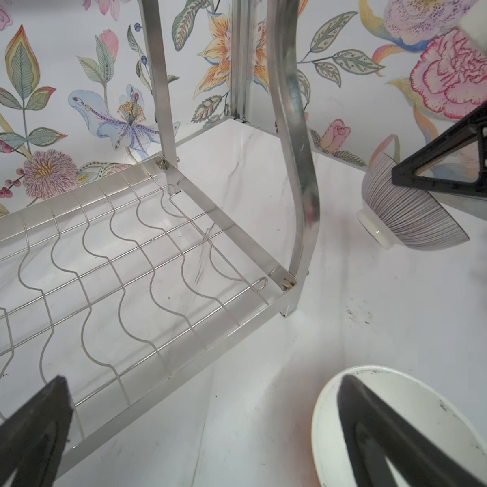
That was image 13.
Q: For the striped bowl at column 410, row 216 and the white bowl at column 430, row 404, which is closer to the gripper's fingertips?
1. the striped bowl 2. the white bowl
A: 2.
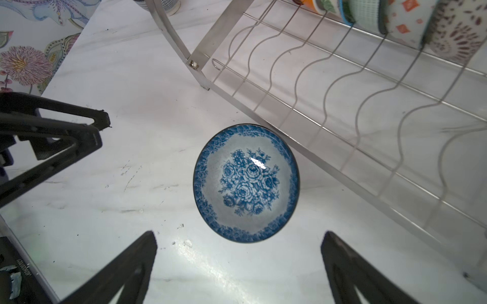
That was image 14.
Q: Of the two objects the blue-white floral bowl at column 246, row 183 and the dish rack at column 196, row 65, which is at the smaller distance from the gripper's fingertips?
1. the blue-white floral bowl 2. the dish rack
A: 1.
